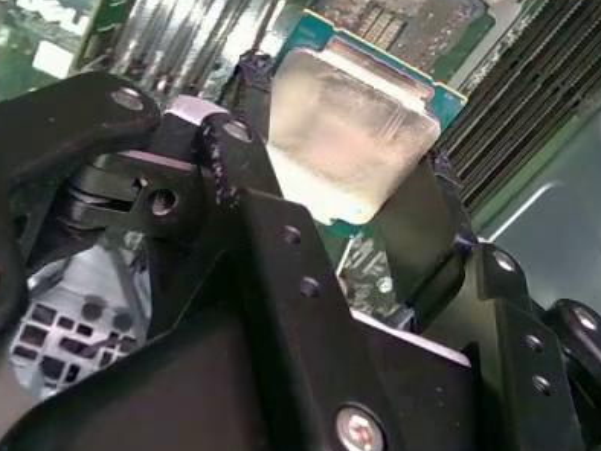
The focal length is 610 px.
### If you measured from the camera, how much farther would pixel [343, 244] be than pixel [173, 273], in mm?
165 millimetres

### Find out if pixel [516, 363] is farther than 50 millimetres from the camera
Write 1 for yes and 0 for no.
1

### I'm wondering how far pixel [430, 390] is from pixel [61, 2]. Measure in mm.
183 millimetres

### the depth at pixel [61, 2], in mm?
201 millimetres

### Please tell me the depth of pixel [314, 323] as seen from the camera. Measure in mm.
74 millimetres

